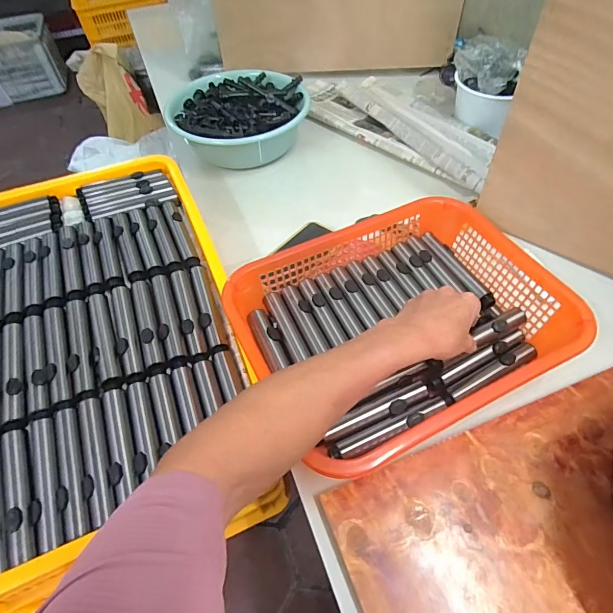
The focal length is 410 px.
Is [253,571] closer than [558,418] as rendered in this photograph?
No

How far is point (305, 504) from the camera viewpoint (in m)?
0.454

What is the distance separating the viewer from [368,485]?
44.3cm

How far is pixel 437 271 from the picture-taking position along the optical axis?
584mm

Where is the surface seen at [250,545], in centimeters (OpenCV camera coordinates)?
(-13.3, 56.9, 96.4)

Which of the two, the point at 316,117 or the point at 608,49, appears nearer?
the point at 608,49

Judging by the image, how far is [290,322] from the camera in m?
0.536

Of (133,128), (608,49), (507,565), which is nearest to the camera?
(507,565)

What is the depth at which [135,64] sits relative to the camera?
1.533m

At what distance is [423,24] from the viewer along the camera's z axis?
99.9 centimetres

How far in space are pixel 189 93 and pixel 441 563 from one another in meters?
0.970

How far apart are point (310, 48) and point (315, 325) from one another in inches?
34.20

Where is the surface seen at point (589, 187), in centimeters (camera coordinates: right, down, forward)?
(40.4, -16.9, 57.9)

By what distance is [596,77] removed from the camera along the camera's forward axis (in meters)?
0.501

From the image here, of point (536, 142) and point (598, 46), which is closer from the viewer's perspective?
point (598, 46)

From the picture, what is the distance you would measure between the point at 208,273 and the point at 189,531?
41.0 centimetres

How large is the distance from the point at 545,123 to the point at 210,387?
573 mm

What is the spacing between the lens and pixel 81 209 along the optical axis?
27.15 inches

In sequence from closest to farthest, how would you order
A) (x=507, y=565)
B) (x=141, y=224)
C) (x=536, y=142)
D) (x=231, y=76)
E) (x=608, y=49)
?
(x=507, y=565), (x=608, y=49), (x=536, y=142), (x=141, y=224), (x=231, y=76)

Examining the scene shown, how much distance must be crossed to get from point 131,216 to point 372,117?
1.871 feet

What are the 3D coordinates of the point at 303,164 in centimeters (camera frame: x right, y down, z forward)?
(-0.7, -31.0, 88.9)

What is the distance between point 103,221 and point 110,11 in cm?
158.9

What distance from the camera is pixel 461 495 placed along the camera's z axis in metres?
0.437
